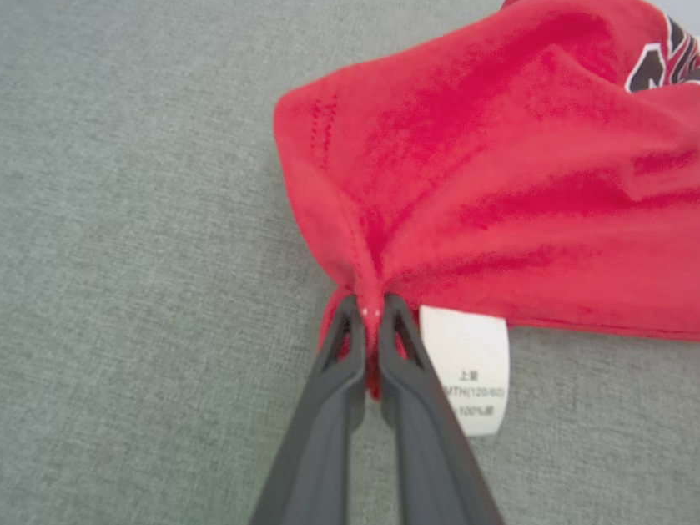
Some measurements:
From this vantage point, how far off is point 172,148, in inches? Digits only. 6.3
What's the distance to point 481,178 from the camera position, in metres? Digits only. 0.141
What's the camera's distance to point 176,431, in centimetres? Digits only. 11.4
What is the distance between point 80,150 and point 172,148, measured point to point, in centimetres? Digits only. 3.3
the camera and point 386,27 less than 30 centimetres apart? yes
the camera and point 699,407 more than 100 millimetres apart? yes
